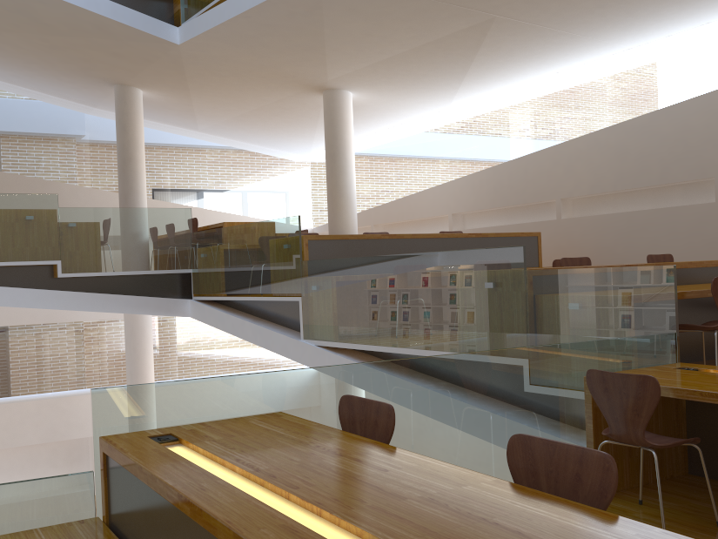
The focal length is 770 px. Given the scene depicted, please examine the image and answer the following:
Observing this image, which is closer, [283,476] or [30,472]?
[283,476]

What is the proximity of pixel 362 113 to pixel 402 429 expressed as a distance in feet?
30.7

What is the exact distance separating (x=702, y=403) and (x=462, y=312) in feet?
6.29

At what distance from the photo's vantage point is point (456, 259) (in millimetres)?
5790

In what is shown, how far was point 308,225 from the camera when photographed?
624 inches

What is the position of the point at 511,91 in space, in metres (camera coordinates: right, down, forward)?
(2.11, -2.47, 10.84)

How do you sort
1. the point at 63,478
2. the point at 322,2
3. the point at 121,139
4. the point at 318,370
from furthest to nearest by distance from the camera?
the point at 121,139 → the point at 322,2 → the point at 318,370 → the point at 63,478

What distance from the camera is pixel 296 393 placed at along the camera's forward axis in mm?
3319

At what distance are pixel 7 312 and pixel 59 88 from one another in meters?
3.81

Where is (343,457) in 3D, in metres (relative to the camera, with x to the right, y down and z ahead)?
(-0.05, 0.58, 2.40)

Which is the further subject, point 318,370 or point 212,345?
point 212,345

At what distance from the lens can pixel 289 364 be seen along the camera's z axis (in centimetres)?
1552

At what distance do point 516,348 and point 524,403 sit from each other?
278mm

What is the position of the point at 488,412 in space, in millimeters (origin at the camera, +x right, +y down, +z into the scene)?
(630, 695, 3781)

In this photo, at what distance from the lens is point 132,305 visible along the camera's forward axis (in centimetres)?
922

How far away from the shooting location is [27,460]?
13.0 metres

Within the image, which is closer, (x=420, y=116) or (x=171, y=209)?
(x=171, y=209)

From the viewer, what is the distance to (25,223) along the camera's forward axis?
8.59 m

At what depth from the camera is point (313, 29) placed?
8588 millimetres

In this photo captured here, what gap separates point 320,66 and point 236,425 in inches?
307

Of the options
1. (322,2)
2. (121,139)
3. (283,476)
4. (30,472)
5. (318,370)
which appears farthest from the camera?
(30,472)

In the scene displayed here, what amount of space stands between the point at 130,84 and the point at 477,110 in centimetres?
526

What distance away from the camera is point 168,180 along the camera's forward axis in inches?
563
